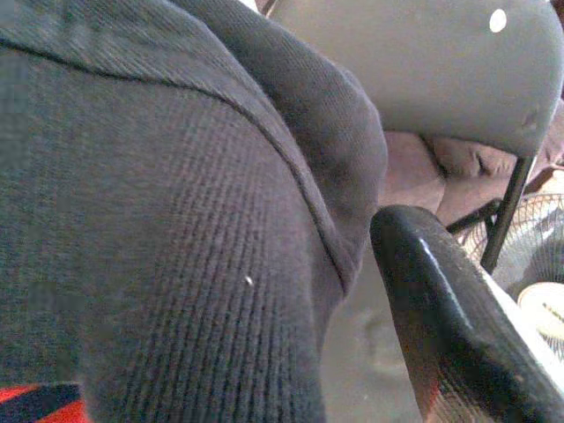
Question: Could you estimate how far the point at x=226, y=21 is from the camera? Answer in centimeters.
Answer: 8.9 cm

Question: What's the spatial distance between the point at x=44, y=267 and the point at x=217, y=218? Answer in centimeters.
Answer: 3.7 cm

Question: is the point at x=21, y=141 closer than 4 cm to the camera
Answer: No

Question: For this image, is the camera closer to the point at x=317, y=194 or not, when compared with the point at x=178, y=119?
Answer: No

